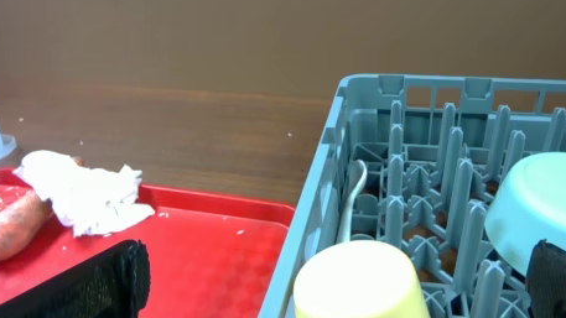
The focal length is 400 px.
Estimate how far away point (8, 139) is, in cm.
51.9
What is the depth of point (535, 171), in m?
0.29
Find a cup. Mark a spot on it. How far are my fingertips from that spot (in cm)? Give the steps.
Where the fingertips would meet: at (335, 261), depth: about 9.5 cm
Cup: at (358, 293), depth: about 17.0 cm
Forward = object depth - fingertip depth = 17.0 - 9.5 = 7.5 cm
Right of the fingertips: about 0.9 cm
Down from the fingertips: about 4.2 cm
Total distance = sqrt(forward^2 + right^2 + down^2) = sqrt(7.5^2 + 0.9^2 + 4.2^2) = 8.6 cm
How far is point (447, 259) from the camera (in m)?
0.32
